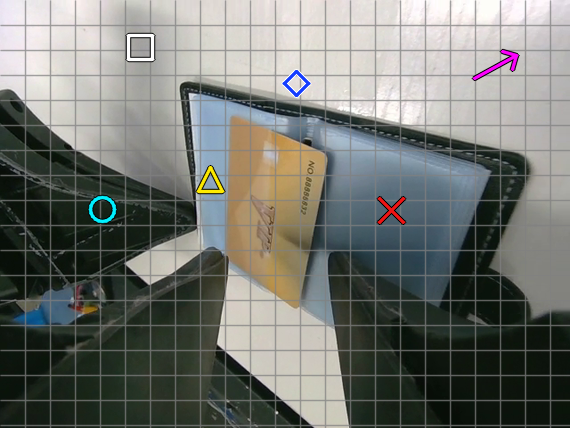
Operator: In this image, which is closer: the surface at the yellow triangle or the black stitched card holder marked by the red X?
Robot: the black stitched card holder marked by the red X
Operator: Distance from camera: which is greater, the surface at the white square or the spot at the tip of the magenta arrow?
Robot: the surface at the white square
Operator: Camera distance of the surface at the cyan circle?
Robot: around 0.191m
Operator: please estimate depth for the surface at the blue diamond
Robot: around 0.143m
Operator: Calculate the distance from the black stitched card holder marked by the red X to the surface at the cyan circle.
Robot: around 0.153m
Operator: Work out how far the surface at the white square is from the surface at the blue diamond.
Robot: around 0.110m
